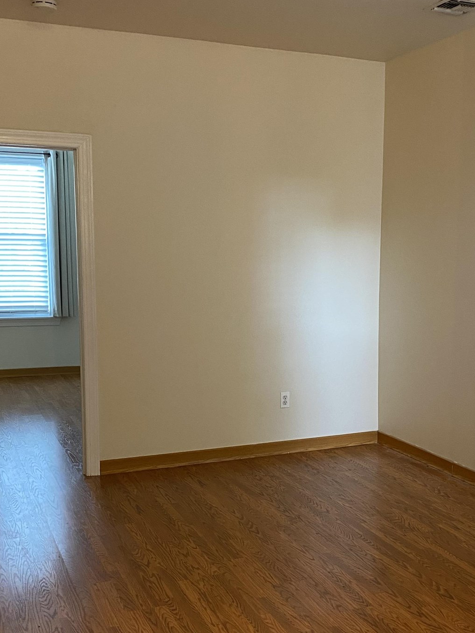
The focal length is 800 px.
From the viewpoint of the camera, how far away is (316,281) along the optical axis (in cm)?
560

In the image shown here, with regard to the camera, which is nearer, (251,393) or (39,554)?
(39,554)

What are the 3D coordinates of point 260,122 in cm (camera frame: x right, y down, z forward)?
(16, -128, 538)

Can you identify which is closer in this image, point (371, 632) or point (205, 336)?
point (371, 632)

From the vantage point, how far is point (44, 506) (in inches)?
180

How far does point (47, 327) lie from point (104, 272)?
14.3 ft

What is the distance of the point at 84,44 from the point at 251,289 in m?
1.81

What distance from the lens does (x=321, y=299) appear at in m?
5.63

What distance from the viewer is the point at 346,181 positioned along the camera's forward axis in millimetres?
5631

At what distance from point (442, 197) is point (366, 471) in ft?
5.99

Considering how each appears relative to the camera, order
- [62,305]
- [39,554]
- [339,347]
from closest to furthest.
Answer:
[39,554] < [339,347] < [62,305]

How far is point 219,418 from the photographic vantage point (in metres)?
5.43

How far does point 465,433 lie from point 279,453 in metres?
1.36

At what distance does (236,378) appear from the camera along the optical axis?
17.9 feet

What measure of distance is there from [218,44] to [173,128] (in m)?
0.62

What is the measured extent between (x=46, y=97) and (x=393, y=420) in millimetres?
3112

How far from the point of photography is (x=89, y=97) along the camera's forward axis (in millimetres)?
4979

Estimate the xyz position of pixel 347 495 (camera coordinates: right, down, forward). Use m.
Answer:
(0.64, 1.05, 4.62)

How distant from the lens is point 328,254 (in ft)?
18.4

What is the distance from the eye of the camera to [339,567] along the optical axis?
11.7ft

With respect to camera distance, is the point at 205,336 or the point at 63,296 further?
the point at 63,296

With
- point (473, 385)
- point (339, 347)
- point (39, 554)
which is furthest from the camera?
point (339, 347)

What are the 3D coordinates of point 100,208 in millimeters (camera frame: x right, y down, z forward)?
(-830, -654, 5038)
